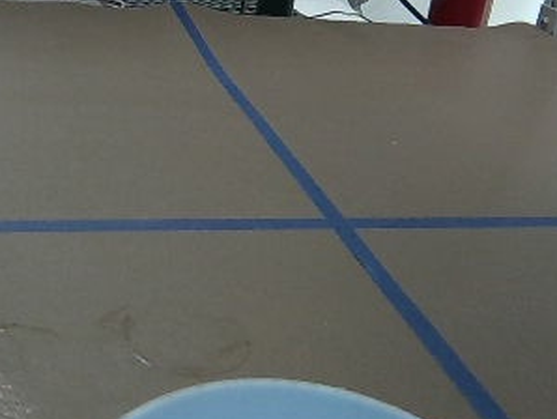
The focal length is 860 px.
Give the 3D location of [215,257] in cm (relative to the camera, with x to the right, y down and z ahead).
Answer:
(-2.7, 2.0, 37.0)

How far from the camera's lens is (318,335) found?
0.330 metres

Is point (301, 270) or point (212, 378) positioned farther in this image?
point (301, 270)

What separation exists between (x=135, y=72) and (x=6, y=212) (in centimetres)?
22.9

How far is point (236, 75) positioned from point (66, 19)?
16.5 cm

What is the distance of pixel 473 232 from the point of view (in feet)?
1.418

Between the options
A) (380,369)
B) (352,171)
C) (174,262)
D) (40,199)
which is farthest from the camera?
(352,171)

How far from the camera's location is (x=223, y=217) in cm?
40.4

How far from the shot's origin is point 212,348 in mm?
311

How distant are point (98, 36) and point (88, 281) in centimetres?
35.0

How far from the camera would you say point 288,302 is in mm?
348

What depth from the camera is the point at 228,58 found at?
2.095ft

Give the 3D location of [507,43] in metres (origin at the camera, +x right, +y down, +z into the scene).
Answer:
(0.206, -0.151, 0.801)

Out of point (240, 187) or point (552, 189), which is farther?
point (552, 189)

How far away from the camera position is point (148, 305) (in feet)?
1.077

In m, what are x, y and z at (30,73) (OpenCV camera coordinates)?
(-0.161, -0.088, 0.548)

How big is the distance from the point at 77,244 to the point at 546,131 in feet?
1.169

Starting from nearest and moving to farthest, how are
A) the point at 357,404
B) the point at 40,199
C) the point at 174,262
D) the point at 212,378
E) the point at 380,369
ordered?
the point at 357,404 < the point at 212,378 < the point at 380,369 < the point at 174,262 < the point at 40,199

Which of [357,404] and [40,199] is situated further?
[40,199]

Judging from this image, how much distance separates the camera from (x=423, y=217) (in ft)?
1.440

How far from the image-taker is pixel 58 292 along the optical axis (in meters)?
0.327

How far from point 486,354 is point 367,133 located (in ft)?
0.740

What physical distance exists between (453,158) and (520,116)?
118 millimetres
